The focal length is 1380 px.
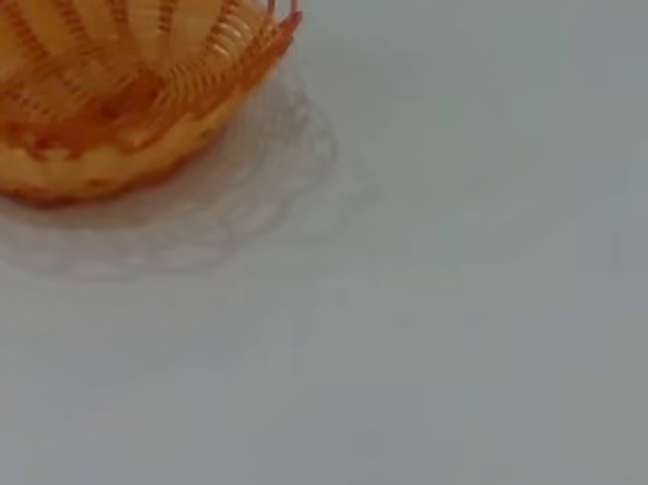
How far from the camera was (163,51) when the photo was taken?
54.7 centimetres

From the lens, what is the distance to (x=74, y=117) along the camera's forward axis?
521mm

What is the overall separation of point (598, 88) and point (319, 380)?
0.852 ft

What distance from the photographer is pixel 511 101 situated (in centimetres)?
58.9

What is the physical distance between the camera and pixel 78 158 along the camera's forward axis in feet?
1.46

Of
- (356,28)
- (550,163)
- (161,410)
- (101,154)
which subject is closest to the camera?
(161,410)

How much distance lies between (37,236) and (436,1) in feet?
0.97

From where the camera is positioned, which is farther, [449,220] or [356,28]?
[356,28]

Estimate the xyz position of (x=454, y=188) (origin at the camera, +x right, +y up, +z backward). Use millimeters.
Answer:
(48, 20, -519)

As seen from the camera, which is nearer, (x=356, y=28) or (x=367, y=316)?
(x=367, y=316)

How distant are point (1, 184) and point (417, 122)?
179 mm

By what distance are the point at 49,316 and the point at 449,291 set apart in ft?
0.43

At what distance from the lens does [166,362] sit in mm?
407

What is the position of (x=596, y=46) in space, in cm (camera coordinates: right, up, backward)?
(12.5, 9.1, -65.2)

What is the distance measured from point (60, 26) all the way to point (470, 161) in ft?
0.56

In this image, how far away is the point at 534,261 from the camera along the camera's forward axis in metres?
0.48

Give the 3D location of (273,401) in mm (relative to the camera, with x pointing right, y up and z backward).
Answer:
(-14, -45, -398)

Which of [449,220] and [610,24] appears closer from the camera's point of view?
[449,220]

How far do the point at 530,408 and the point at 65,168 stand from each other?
6.43 inches

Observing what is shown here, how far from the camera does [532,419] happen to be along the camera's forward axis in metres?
0.41

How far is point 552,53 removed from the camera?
64.1cm

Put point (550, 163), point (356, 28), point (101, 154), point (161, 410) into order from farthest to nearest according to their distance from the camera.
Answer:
point (356, 28) > point (550, 163) > point (101, 154) > point (161, 410)

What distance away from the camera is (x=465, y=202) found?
0.51 meters
